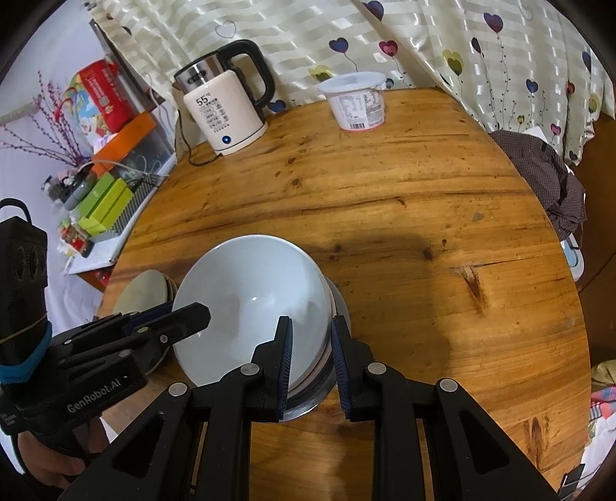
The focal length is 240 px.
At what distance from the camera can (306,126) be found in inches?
16.89

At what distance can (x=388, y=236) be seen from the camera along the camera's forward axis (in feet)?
0.740

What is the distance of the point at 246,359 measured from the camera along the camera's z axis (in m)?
0.154

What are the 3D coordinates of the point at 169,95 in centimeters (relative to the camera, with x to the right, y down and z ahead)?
(-37.2, -44.9, 44.0)

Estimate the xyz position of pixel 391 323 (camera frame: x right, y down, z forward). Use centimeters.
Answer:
(6.8, 5.0, 18.0)

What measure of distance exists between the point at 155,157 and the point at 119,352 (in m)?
0.834

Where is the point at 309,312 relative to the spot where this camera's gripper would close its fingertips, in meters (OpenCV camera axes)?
(0.000, -0.005, 0.014)

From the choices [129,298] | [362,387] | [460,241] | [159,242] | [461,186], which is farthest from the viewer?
[159,242]

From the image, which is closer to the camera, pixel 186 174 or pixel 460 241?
pixel 460 241

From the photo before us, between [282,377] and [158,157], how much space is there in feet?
2.914

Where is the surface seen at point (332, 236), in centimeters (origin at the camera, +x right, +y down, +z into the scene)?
(2.6, -2.6, 24.9)

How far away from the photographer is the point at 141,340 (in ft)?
0.324

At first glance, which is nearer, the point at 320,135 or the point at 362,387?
the point at 362,387

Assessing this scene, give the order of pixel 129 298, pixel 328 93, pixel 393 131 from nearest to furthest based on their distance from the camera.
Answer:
pixel 129 298 → pixel 328 93 → pixel 393 131

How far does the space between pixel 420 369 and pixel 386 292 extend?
7.2 cm

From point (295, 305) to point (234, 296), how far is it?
5.1cm

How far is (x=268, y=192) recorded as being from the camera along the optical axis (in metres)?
0.334

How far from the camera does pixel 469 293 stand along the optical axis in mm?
166

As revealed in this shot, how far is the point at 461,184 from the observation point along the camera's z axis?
22.8 centimetres

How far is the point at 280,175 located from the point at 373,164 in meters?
0.142

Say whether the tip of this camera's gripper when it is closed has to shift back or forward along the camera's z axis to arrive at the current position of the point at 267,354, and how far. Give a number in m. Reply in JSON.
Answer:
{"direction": "back", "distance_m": 0.040}

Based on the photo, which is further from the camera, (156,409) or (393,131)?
(393,131)

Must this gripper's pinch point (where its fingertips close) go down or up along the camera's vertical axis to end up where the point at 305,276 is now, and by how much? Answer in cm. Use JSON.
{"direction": "up", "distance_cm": 2.7}

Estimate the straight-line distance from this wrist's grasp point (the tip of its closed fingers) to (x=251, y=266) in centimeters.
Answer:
6.9

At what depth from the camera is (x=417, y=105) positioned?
0.369m

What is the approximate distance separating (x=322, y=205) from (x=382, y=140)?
0.539 feet

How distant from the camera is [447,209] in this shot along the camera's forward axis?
0.218 meters
